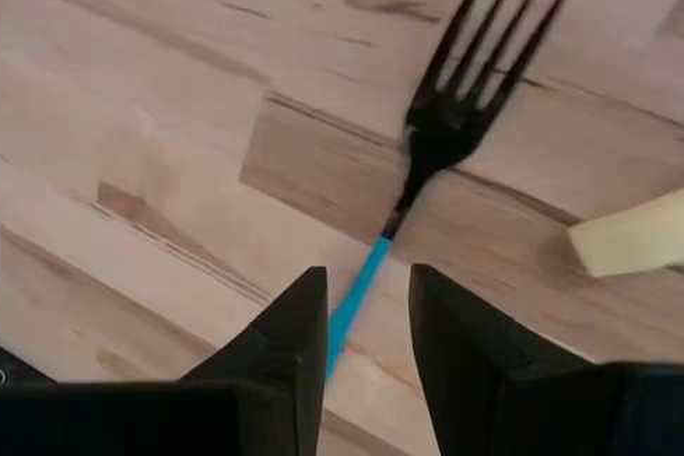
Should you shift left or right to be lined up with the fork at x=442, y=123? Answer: right
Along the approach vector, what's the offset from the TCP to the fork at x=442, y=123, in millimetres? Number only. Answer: 52
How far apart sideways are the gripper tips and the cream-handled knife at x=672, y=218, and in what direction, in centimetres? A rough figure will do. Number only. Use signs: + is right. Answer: +9
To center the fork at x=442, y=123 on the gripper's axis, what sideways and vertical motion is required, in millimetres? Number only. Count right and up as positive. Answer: (+29, +29)
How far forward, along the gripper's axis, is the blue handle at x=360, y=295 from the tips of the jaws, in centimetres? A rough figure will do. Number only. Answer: 6
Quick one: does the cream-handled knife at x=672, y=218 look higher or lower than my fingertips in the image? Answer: higher
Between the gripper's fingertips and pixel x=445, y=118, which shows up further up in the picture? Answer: pixel x=445, y=118
